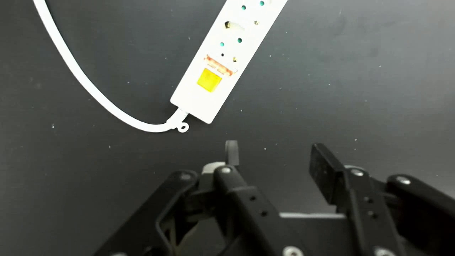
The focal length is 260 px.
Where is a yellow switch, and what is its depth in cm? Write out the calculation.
Position in the image: (209, 80)
Edges: (200, 75), (217, 85)
Size in pixels = sqrt((217 - 200)^2 + (85 - 75)^2) = 20 px
Physical size ≈ 2.0 cm
Distance = focal length * physical size / size in pixels = 260 * 2.0 / 20 = 26.0 cm
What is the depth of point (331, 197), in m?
0.139
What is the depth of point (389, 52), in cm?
31.5
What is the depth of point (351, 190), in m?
0.104
